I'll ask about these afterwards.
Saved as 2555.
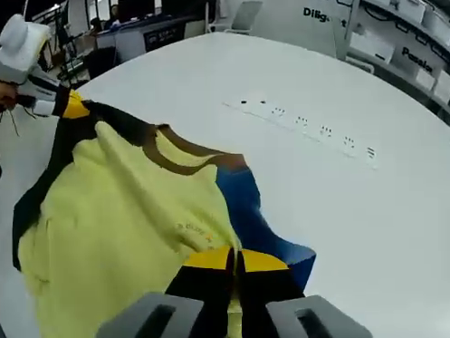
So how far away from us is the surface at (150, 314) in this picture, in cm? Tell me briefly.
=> Around 4.8 cm.
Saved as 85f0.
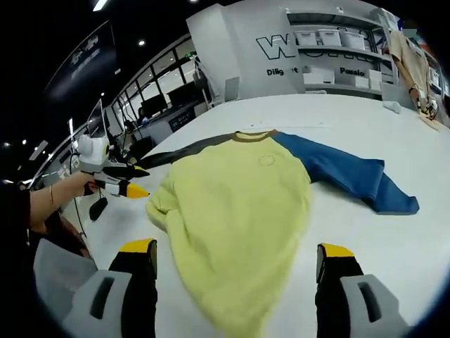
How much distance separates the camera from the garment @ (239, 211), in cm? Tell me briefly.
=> Around 20.4 cm.
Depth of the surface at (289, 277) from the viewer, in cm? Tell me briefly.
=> 11.7 cm from the camera.
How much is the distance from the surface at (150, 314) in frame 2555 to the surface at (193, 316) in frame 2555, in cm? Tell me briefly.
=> approx 1.5 cm
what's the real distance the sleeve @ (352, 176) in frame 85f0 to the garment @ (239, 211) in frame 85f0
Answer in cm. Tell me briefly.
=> About 19.7 cm.
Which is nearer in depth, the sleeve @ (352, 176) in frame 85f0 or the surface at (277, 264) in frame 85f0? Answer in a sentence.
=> I'd say the surface at (277, 264) in frame 85f0.
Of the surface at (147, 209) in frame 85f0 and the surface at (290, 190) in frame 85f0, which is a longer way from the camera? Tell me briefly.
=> The surface at (147, 209) in frame 85f0, by depth.
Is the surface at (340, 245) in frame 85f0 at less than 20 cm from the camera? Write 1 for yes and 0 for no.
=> 1
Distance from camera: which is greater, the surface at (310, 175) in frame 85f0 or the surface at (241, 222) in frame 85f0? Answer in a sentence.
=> The surface at (310, 175) in frame 85f0 is further.
